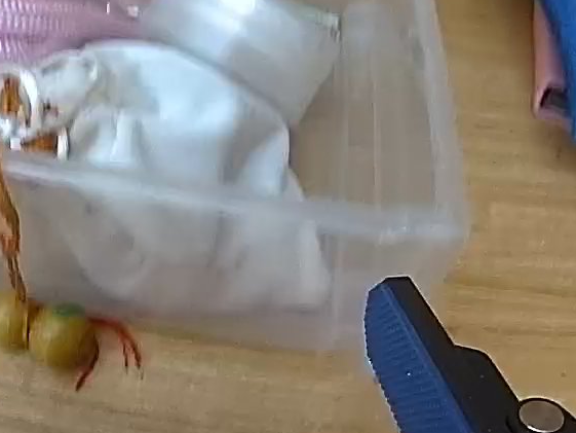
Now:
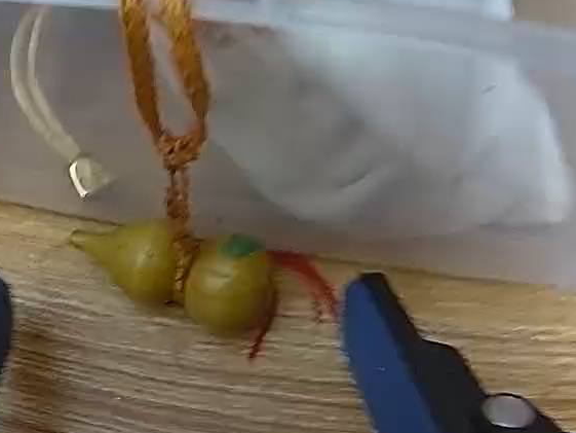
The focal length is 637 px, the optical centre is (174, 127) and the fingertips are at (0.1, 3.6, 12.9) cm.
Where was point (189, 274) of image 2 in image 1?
[31, 328]
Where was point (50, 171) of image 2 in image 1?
out of view
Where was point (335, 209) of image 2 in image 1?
[130, 290]
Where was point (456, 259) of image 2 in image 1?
[234, 329]
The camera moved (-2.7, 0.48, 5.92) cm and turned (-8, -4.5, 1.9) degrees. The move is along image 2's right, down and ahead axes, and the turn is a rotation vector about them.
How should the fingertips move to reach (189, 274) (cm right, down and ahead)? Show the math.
Match in image 1: (31, 328)
Lens distortion: too large to triangulate
Estimated depth ≈ 11.6 cm
Right of the camera = (x − centre x) × depth / focal length = (189 − 174) × 11.6 / 637 = 0.3 cm
Down from the camera = (y − centre y) × depth / focal length = (274 − 127) × 11.6 / 637 = 2.7 cm
Offset = (right, down, depth) − fingertips = (0.3, 2.7, 11.6) − (0.1, 3.6, 12.9) = (0.2, -0.9, -1.3) cm
Between the fingers? maybe
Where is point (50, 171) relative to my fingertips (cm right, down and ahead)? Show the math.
Match in image 1: out of view, so can't triangulate
Estimated depth ≈ 12.5 cm
Right of the camera = (x − centre x) × depth / focal length = (50 − 174) × 12.5 / 637 = -2.4 cm
Down from the camera = (y − centre y) × depth / focal length = (171 − 127) × 12.5 / 637 = 0.9 cm
Offset = (right, down, depth) − fingertips = (-2.4, 0.9, 12.5) − (0.1, 3.6, 12.9) = (-2.5, -2.7, -0.4) cm
Between the fingers? no
